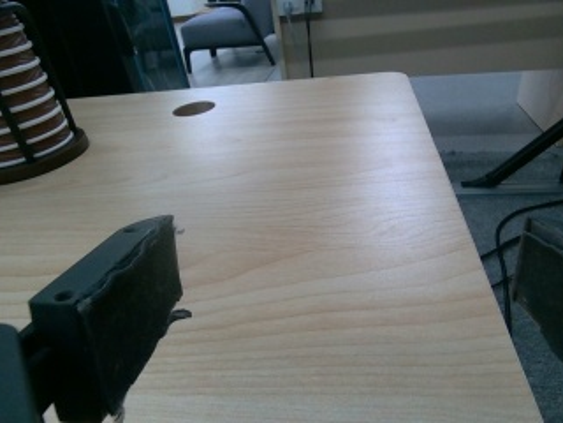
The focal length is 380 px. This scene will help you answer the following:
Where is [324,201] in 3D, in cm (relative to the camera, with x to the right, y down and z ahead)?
(2.9, -0.6, 25.1)

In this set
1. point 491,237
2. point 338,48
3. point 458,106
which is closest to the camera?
point 491,237

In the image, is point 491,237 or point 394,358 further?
point 491,237

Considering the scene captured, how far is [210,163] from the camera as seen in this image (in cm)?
32.6

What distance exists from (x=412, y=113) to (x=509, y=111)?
1.933 m

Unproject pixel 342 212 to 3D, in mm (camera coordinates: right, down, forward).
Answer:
(38, 1, 238)

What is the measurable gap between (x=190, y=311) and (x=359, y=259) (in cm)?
8.9

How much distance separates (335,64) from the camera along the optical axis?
1.557 metres

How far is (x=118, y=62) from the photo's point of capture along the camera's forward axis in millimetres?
1578

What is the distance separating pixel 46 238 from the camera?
266mm

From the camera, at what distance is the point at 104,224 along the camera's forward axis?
269mm

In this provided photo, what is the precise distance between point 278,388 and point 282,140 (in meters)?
0.236

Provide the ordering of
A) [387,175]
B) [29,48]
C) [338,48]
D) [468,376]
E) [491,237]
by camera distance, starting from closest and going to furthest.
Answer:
[468,376], [387,175], [29,48], [491,237], [338,48]

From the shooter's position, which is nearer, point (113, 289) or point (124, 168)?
point (113, 289)

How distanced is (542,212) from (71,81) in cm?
179.4

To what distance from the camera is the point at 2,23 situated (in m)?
0.317

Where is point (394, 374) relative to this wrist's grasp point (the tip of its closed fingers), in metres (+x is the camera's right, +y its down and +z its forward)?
(0.025, 0.056, 0.033)

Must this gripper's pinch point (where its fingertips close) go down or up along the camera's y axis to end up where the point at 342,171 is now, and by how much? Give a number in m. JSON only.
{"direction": "up", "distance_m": 0.036}

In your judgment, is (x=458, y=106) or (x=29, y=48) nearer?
(x=29, y=48)

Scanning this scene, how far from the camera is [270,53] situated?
3441 millimetres

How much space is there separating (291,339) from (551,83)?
1.969 m

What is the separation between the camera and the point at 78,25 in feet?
4.932

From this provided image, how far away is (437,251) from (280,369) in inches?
4.02

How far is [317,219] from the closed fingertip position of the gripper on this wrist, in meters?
0.125

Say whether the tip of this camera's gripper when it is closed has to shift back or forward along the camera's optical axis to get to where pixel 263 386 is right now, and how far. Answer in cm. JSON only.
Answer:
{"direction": "forward", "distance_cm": 3.9}

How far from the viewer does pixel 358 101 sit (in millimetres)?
400

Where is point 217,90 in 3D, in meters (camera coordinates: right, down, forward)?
(-0.082, -0.157, 0.506)
